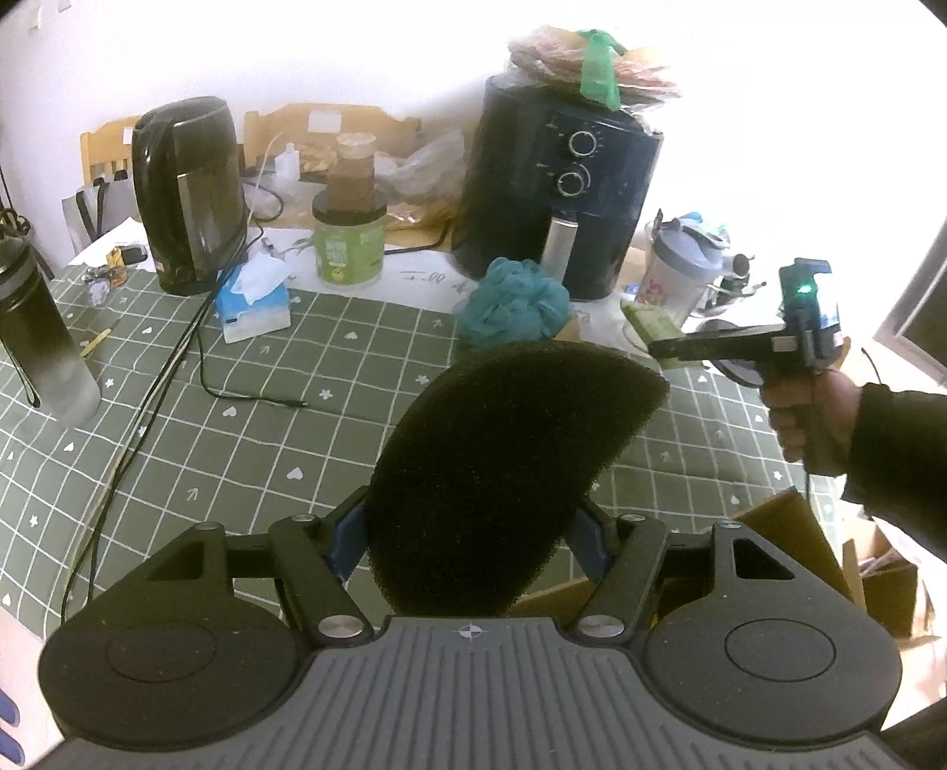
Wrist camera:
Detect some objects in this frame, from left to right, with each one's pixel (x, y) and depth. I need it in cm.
black electric kettle: [187, 185]; 40.1 cm
blue tissue pack: [240, 320]; 44.7 cm
wooden chair: [304, 125]; 72.6 cm
brown cardboard box: [313, 128]; 73.3 cm
green labeled jar: [348, 245]; 49.6 cm
brown lidded jar: [351, 179]; 44.1 cm
black air fryer: [560, 180]; 45.1 cm
green plastic bag: [598, 84]; 30.2 cm
white plastic pitcher: [687, 257]; 43.0 cm
brown cardboard box: [786, 519]; 24.6 cm

